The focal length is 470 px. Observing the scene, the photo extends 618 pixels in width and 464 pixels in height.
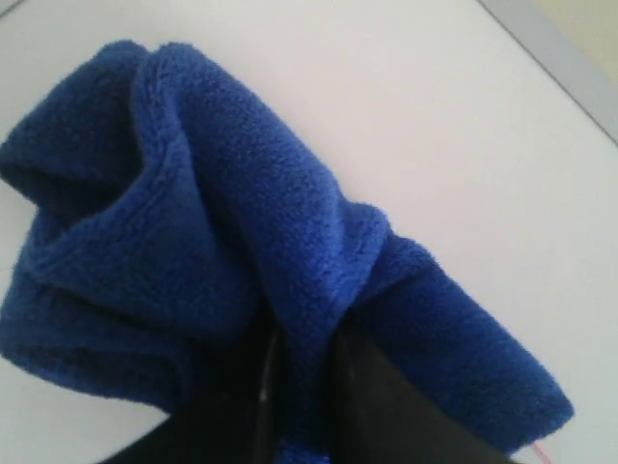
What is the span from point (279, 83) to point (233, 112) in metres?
0.059

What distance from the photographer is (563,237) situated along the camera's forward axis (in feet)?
0.524

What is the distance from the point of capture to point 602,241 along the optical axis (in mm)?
162

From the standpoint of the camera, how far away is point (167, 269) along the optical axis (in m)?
0.093

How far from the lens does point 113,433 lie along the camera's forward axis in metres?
0.132

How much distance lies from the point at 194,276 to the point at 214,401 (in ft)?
0.105

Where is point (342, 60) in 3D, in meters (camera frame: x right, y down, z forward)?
(0.011, -0.049, 0.153)

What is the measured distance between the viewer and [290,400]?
92 mm

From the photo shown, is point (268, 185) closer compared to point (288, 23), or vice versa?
point (268, 185)

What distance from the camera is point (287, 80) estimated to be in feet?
0.490

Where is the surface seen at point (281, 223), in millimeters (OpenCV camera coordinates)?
(-5, 2, 91)

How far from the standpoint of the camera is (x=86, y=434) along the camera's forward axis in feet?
0.431

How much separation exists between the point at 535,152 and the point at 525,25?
44mm

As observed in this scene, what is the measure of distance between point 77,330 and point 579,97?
168 millimetres

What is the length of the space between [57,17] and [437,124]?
120 millimetres

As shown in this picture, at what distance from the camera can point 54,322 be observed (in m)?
0.093

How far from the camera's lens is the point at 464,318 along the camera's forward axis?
10.0cm

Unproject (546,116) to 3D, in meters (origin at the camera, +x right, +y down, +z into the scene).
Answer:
(0.081, -0.032, 0.163)

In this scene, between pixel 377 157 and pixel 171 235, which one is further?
pixel 377 157

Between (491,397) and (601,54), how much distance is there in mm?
136

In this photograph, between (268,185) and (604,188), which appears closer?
(268,185)
